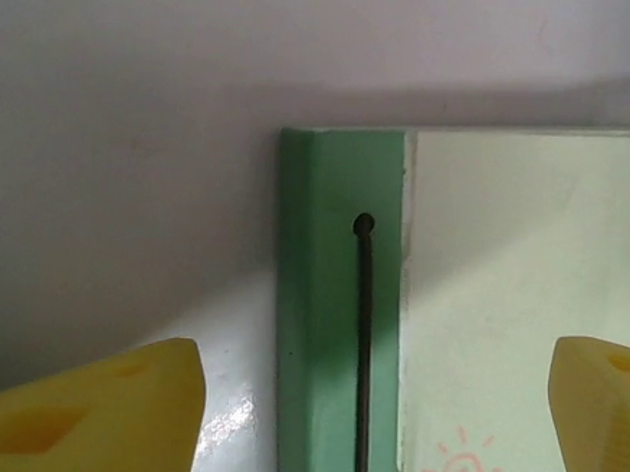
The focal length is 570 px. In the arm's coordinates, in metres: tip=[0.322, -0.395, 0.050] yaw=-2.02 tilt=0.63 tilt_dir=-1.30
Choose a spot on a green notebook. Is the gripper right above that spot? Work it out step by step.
Green notebook: at (583, 243)
Spot straight below the gripper: (346, 343)
Gap right in the image ≈ 0.061 m
Gap up in the image ≈ 0.013 m
Image right, in the arm's axes = (cos(yaw), sin(yaw)) = (cos(-2.02), sin(-2.02)) = (-0.434, -0.901)
Image up, in the arm's axes = (-sin(yaw), cos(yaw)) = (0.901, -0.434)
Move = gap right · image right + gap up · image up = 0.061 · (-0.434, -0.901) + 0.013 · (0.901, -0.434) = (-0.015, -0.061) m
New position = tip + move = (0.322, -0.395) + (-0.015, -0.061) = (0.307, -0.456) m
Length of the move = √((-0.015)² + (-0.061)²) = 0.063 m
Lined up (within 0.02 m)? 0.063 ≥ 0.02, so no
